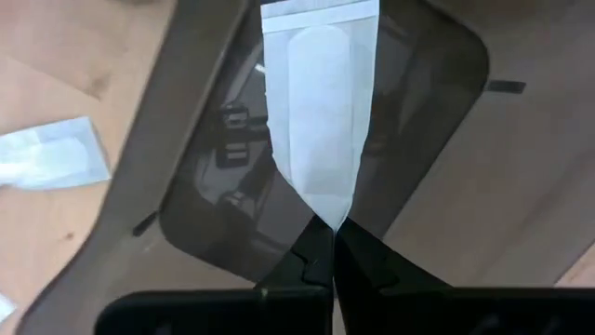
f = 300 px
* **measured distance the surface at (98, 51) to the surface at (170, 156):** 2.3 in
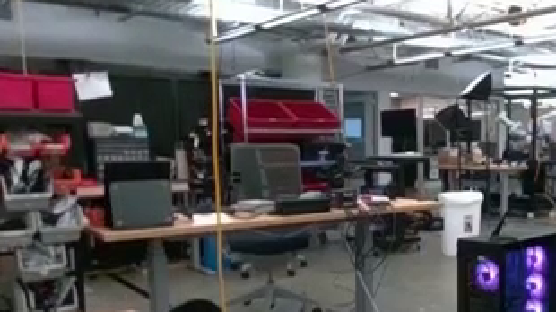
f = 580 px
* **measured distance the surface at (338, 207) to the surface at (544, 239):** 36.2 in
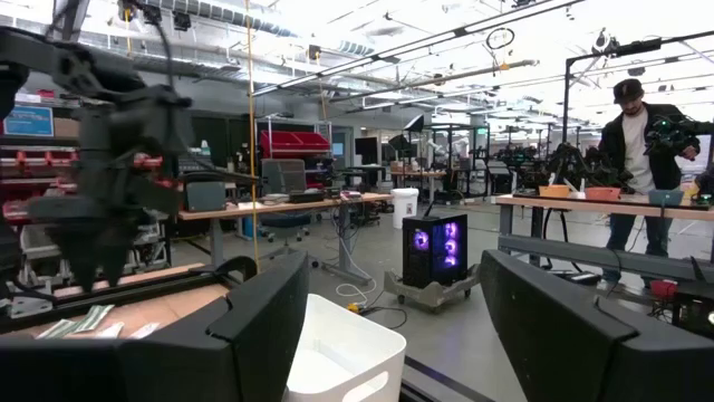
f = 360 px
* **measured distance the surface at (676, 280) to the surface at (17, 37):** 93.5 in
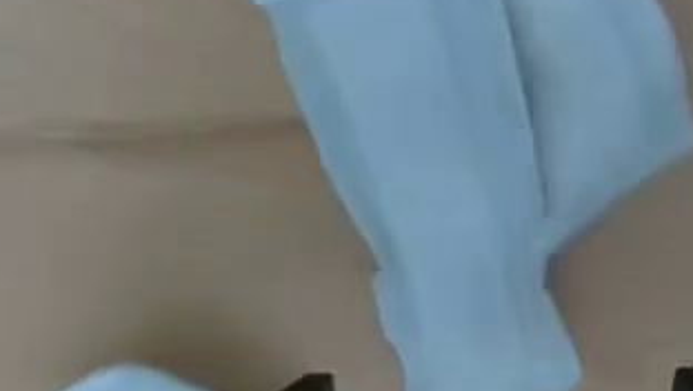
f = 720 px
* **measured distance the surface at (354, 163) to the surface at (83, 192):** 1.7 in
